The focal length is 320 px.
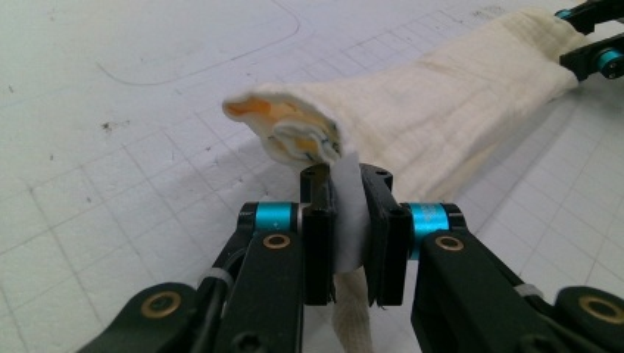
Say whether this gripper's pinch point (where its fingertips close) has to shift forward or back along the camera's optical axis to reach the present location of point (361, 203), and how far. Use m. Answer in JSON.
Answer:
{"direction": "back", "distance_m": 0.024}

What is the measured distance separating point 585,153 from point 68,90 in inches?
12.30

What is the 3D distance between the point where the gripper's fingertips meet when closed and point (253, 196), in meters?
0.052

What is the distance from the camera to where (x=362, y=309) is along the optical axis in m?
0.091

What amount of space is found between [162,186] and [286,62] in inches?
4.73

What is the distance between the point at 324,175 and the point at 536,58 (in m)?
0.230

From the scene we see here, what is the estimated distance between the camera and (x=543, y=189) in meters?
0.180

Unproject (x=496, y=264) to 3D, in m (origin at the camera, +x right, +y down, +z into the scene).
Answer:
(0.039, 0.018, 0.067)

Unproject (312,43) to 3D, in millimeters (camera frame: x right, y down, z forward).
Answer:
(0, -99, 237)

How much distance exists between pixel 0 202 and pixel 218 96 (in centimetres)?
10.9

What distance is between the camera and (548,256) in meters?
0.153

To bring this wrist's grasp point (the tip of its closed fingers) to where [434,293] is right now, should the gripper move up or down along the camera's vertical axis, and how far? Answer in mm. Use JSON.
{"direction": "down", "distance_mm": 17}

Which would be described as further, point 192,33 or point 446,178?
point 192,33

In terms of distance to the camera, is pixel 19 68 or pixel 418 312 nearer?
pixel 418 312

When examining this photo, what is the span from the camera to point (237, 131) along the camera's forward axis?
0.173m

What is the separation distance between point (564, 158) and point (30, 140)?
296 mm

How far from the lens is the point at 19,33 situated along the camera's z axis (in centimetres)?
19.5

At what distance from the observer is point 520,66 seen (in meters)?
0.220

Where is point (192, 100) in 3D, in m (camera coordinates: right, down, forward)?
(-0.068, -0.043, 0.181)

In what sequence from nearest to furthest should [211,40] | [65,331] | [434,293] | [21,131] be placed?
[434,293] → [65,331] → [21,131] → [211,40]

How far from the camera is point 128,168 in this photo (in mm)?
149

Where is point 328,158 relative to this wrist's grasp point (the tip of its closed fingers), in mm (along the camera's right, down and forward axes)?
(-4, -14, -2)

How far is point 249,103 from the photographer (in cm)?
11.4

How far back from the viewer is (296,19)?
9.99 inches

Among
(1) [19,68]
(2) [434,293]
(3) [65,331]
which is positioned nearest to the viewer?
(2) [434,293]

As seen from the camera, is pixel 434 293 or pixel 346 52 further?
pixel 346 52

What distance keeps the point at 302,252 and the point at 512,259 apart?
0.419ft
